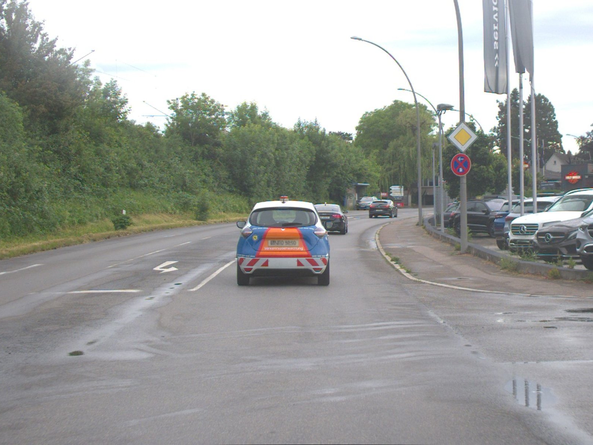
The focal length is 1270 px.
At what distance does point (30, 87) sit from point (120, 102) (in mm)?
10427

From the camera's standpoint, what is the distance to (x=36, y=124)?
181 feet

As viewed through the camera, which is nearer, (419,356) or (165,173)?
(419,356)

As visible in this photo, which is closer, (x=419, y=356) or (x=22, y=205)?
(x=419, y=356)

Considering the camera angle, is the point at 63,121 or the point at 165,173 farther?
the point at 165,173

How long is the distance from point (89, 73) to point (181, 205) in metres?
15.8

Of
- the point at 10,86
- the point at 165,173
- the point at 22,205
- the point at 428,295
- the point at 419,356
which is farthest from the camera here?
the point at 165,173

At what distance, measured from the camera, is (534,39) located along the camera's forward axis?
32076mm

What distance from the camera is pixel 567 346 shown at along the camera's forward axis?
1410 cm

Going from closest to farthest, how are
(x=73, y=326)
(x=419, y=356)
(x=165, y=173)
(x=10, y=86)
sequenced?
(x=419, y=356), (x=73, y=326), (x=10, y=86), (x=165, y=173)

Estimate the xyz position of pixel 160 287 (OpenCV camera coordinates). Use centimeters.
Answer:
(-254, 121, 2376)

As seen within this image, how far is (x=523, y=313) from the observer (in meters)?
18.0

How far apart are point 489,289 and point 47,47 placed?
39400 mm

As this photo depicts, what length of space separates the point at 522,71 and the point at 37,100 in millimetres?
24799

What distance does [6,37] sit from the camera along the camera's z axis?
2240 inches

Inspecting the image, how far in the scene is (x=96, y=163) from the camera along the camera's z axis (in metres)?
60.3

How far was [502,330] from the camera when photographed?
616 inches

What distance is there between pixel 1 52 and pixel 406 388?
39420 millimetres

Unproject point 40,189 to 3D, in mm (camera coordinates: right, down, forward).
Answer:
(-9506, -1213, 47251)

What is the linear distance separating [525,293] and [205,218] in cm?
5740

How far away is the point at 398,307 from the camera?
1934cm

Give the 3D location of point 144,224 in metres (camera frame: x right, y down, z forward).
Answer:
(-6.75, 0.08, 56.45)

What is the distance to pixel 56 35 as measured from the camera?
59.2 meters
